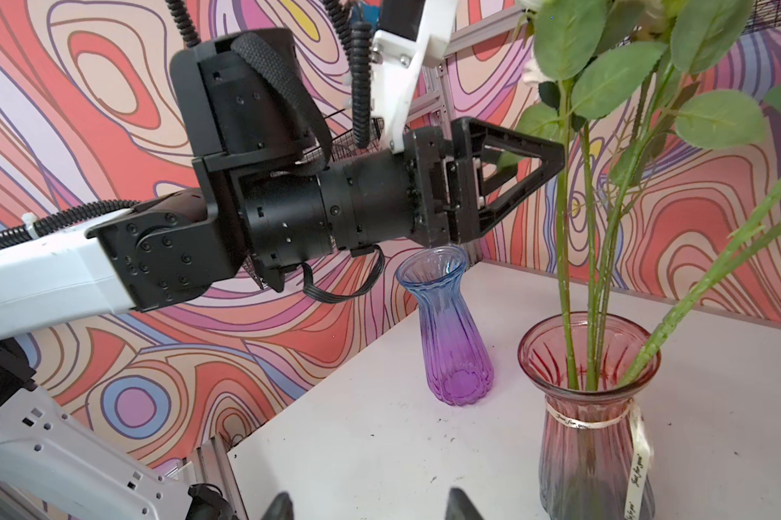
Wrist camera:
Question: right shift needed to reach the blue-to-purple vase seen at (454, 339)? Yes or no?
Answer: Yes

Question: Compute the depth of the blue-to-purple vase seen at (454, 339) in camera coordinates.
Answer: Roughly 52.3 cm.

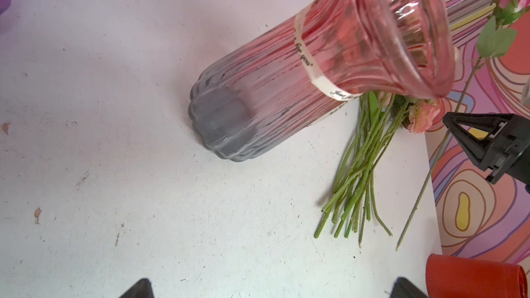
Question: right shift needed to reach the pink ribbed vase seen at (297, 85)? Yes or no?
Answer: Yes

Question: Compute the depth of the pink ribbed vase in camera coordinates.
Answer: Roughly 16.5 cm.

